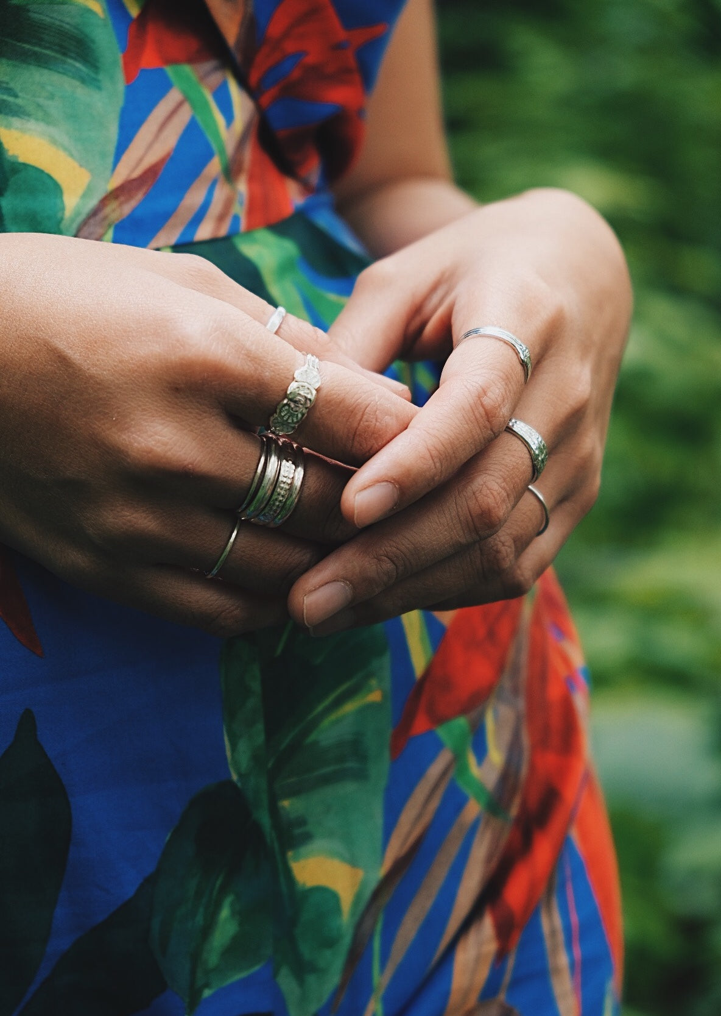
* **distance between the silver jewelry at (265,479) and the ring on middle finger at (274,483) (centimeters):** 0.2
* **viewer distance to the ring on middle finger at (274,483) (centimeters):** 29.3
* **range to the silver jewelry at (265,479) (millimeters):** 292
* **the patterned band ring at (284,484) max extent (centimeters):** 1.9
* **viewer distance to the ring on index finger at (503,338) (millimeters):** 316
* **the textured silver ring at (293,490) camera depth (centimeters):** 29.7
